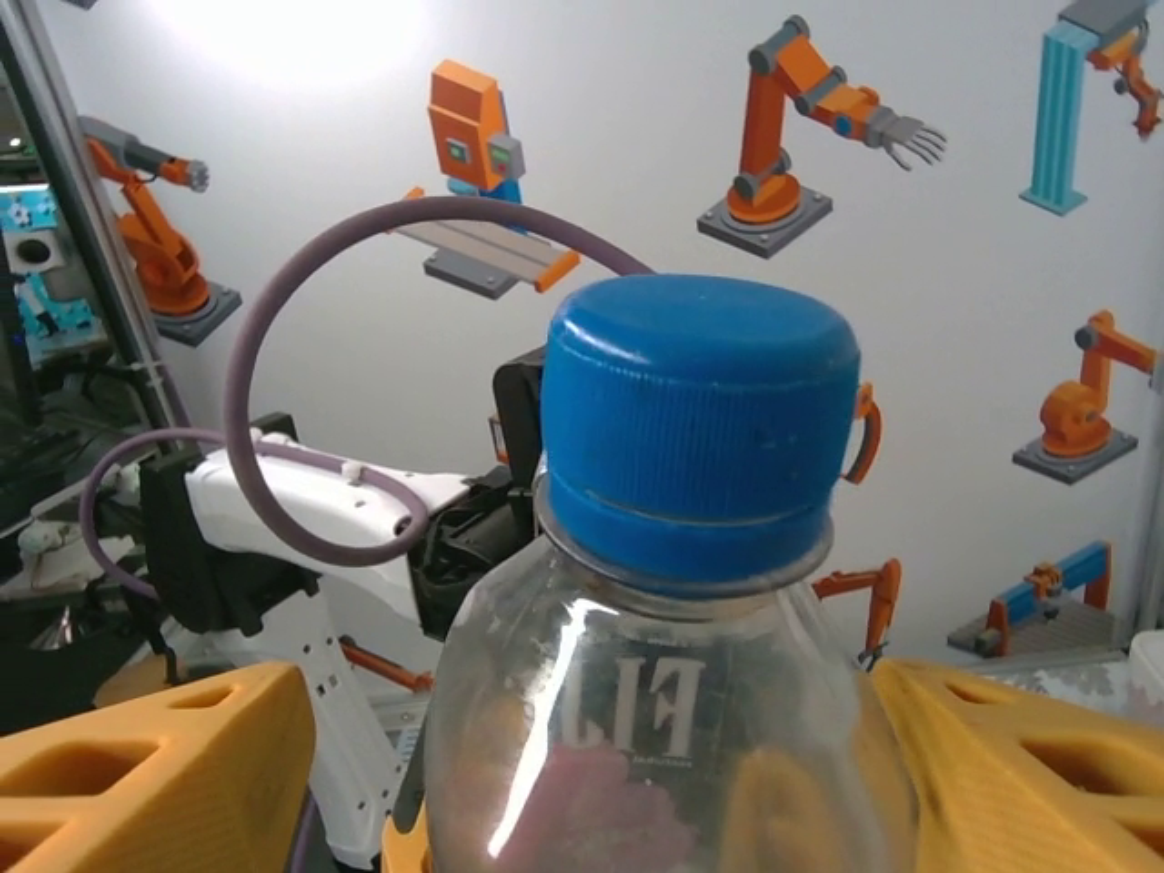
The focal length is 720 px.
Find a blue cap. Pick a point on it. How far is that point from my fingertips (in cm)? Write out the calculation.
Where the fingertips would meet: pixel (588, 696), depth ≈ 9.4 cm
Blue cap: pixel (701, 428), depth ≈ 7.4 cm
Forward = object depth - fingertip depth = 7.4 - 9.4 = -2.0 cm
Right of the fingertips ≈ 1.1 cm
Down from the fingertips ≈ -3.5 cm
Distance = √(forward² + right² + down²) = √((-2.0)² + 1.1² + (-3.5)²) = 4.2 cm
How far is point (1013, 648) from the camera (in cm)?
84.5
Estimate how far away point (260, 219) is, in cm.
67.0
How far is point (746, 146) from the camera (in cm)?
64.2
